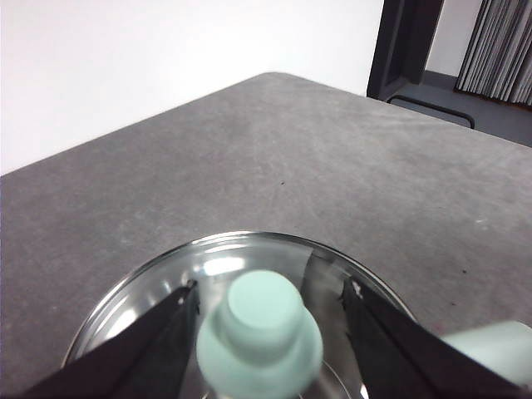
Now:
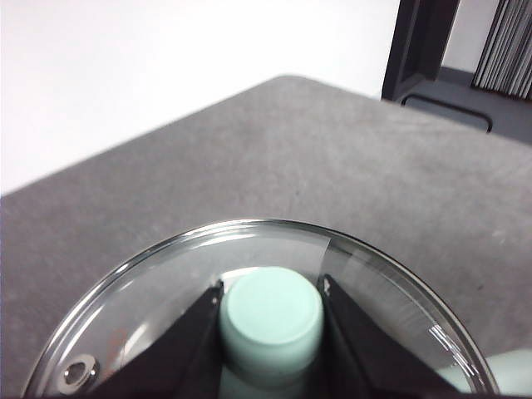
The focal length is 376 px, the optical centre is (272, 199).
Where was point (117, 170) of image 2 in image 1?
[99, 161]
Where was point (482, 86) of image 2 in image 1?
[465, 89]
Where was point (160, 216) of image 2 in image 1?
[143, 205]
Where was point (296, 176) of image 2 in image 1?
[281, 167]
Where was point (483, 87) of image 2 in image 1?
[466, 91]
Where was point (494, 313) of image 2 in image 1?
[477, 296]
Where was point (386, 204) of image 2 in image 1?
[370, 193]
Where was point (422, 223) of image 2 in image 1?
[406, 211]
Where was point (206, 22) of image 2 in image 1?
[191, 14]
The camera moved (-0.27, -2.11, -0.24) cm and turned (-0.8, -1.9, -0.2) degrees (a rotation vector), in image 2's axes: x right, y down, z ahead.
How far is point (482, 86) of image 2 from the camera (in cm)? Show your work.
In image 1: (465, 89)
Lens distortion: small
Corrected for the turn = (465, 89) rotated by (0.8, 1.9, 0.2) degrees = (482, 82)
Parallax in y = 82 - 86 = -4 px, too small to triangulate
Estimated depth ≈ 286.3 cm
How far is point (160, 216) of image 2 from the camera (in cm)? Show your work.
In image 1: (143, 205)
Lens distortion: small
Corrected for the turn = (143, 205) rotated by (0.8, 1.9, 0.2) degrees = (157, 199)
Parallax in y = 199 - 216 = -17 px
Pixels from centre = 199 - 199 = 0 px
Depth = (focal length · move down - pixels from centre · move ahead) / parallax = (376 · (-2.11) - 0 · (-0.24)) / (-17) = (-793.36 - 0) / (-17) = -793.36 / (-17) = 46.7 cm
